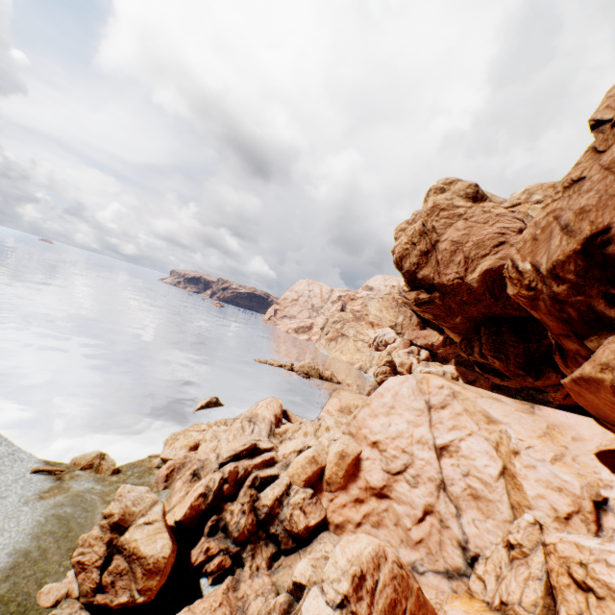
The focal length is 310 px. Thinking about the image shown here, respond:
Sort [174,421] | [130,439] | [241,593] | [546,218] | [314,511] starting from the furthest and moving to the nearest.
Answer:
[174,421], [130,439], [314,511], [546,218], [241,593]

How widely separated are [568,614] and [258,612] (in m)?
8.62

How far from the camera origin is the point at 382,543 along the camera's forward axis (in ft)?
29.5

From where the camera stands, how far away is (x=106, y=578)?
10.0m

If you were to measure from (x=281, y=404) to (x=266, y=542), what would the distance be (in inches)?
307

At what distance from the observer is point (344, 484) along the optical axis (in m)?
13.7

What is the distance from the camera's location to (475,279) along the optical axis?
36.5 m

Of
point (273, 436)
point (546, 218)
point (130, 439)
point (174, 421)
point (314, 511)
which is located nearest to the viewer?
point (546, 218)

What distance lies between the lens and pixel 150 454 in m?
20.5

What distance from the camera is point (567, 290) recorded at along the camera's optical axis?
1049 cm

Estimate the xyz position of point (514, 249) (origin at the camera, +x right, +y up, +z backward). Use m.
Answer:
(9.05, 2.54, -13.45)

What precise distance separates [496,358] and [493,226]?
57.2ft

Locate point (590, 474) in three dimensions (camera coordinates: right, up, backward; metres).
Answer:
(8.96, -5.28, -9.73)

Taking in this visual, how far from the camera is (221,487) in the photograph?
1337 centimetres

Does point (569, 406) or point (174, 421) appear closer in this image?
point (174, 421)

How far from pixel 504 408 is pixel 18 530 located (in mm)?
19280

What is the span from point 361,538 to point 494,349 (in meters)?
40.3

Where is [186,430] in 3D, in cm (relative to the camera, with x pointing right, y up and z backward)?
(-824, -843, -2100)

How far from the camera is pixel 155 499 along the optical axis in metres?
12.0

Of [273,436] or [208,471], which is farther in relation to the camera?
[273,436]

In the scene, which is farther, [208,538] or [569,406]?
[569,406]

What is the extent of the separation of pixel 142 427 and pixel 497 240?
40261 millimetres

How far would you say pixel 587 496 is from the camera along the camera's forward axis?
367 inches
